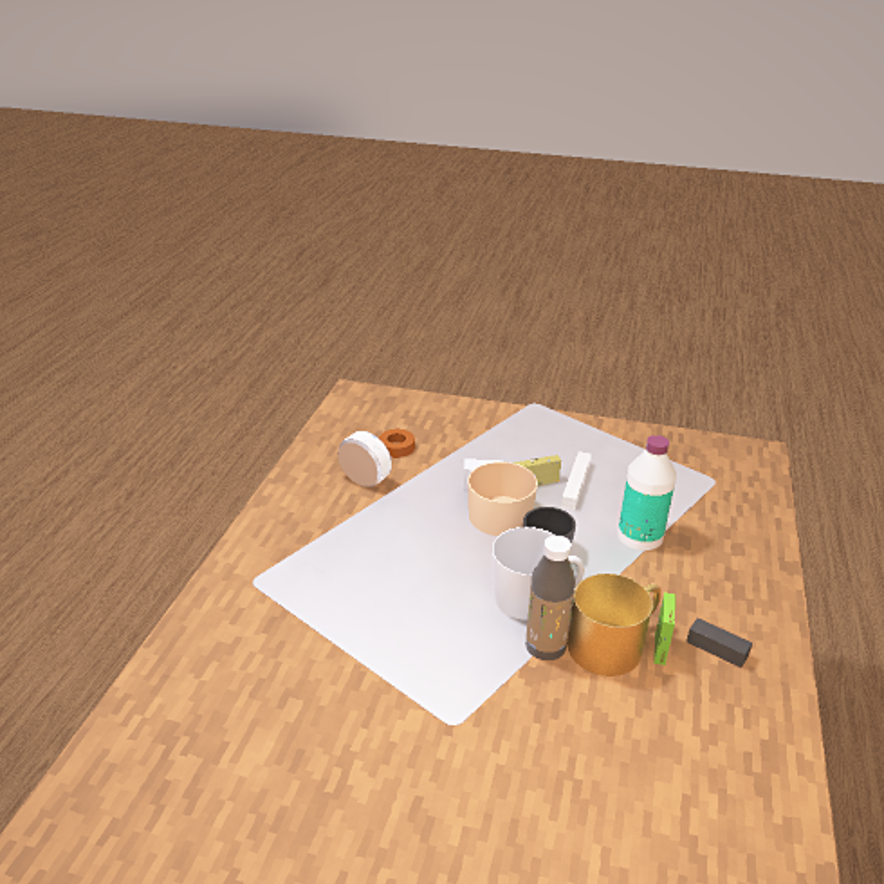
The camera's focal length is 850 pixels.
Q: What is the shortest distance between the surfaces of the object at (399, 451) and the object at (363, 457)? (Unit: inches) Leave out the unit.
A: 2.3
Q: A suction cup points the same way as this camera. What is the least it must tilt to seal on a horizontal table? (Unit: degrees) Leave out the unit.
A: 57
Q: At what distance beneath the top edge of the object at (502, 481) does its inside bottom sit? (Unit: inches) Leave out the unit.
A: 2.4
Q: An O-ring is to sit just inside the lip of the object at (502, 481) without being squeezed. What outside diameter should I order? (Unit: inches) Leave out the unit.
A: 3.9
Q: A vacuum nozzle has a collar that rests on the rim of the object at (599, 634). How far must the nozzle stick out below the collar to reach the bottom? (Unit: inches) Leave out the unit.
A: 3.2
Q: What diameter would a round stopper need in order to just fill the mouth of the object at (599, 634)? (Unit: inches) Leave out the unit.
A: 3.6
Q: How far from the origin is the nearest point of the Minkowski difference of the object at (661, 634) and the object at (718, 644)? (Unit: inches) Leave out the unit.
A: 1.0
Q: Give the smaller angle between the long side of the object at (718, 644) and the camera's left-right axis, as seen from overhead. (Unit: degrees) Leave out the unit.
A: 37
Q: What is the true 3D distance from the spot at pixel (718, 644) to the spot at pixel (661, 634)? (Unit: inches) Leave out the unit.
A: 3.4
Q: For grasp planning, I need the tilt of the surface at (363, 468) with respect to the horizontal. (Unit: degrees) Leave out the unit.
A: 90
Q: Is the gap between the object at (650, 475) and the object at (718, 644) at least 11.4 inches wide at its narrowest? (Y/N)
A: N
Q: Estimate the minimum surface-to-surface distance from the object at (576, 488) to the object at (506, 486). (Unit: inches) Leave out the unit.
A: 1.9
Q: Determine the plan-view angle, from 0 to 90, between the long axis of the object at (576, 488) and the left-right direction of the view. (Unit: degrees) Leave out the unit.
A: 72
